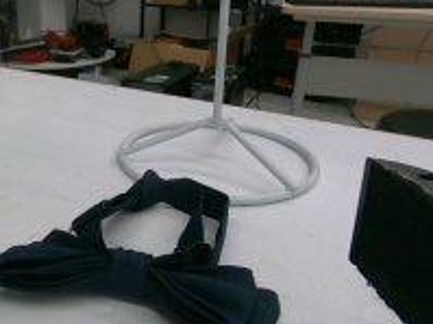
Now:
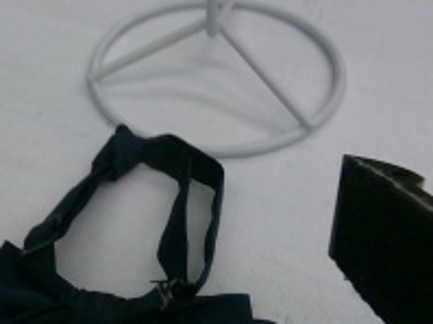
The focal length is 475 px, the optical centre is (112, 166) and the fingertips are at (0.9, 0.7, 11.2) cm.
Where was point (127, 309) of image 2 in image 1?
[157, 259]
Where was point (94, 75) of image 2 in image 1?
[124, 150]
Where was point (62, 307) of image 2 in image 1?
[103, 254]
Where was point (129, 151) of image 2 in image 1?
[154, 186]
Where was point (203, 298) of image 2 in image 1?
[217, 267]
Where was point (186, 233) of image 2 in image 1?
[202, 223]
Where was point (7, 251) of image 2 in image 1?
[56, 229]
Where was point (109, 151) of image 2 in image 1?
[138, 187]
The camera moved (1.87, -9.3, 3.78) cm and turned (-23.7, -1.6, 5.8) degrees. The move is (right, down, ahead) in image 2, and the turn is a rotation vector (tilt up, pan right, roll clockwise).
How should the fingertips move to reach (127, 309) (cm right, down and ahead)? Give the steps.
Same point in image 1: (157, 259)
Lens distortion: small
Without the rotation = (157, 259) rotated by (23.7, 1.6, -5.8) degrees = (170, 54)
Disparity in y = 54 − 309 = -255 px
Pixels from centre = 54 − 166 = -112 px
Depth = (focal length × move down − pixels from centre × move ahead) / disparity = (475 × (-9.3) − (-112) × 3.78) / (-255) = (-4417.5 − (-423.36)) / (-255) = -3994.14 / (-255) = 15.7 cm
Right of the camera = (x − centre x) × depth / focal length = (127 − 112) × 15.7 / 475 = 0.5 cm
Down from the camera = (y − centre y) × depth / focal length = (309 − 166) × 15.7 / 475 = 4.7 cm
Offset = (right, down, depth) − fingertips = (0.5, 4.7, 15.7) − (0.9, 0.7, 11.2) = (-0.4, 4.0, 4.5) cm
Between the fingers? no
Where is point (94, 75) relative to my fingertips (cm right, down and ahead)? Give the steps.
Same point in image 1: (124, 150)
Lens distortion: small
Without the rotation = (124, 150) rotated by (23.7, 1.6, -5.8) degrees = (127, -64)
Disparity in y = -64 − 75 = -139 px
Pixels from centre = -64 − 166 = -230 px
Depth = (focal length × move down − pixels from centre × move ahead) / disparity = (475 × (-9.3) − (-230) × 3.78) / (-139) = (-4417.5 − (-869.4)) / (-139) = -3548.1 / (-139) = 25.5 cm
Right of the camera = (x − centre x) × depth / focal length = (94 − 112) × 25.5 / 475 = -1.0 cm
Down from the camera = (y − centre y) × depth / focal length = (75 − 166) × 25.5 / 475 = -4.9 cm
Offset = (right, down, depth) − fingertips = (-1.0, -4.9, 25.5) − (0.9, 0.7, 11.2) = (-1.9, -5.6, 14.3) cm
Between the fingers? no
